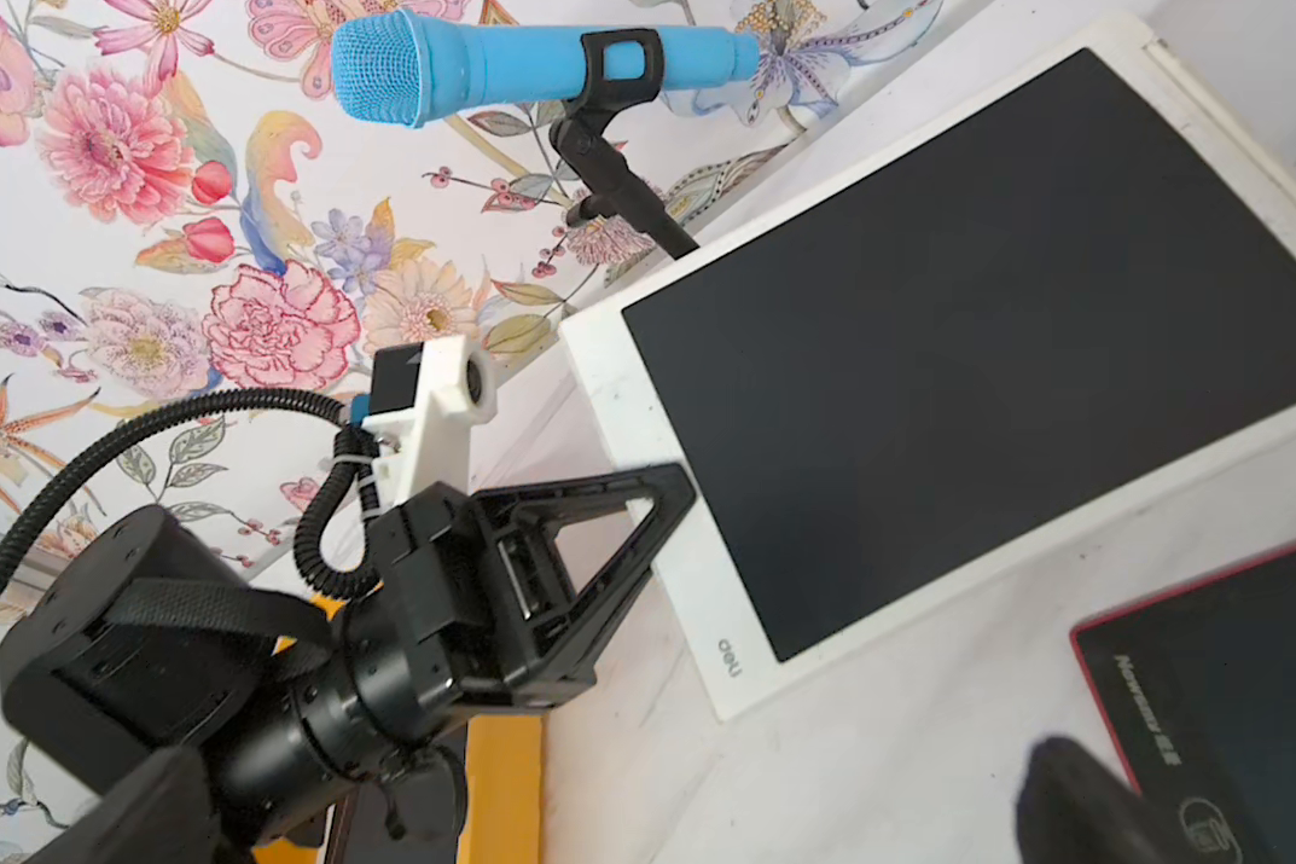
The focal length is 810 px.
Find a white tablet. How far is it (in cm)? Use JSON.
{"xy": [1064, 306], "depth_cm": 27.0}
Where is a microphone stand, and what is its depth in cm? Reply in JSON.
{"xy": [621, 195], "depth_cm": 43.9}
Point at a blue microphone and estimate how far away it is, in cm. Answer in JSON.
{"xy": [420, 69], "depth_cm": 35.7}
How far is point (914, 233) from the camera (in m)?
0.30
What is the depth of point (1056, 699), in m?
0.32
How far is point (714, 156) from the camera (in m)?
0.64
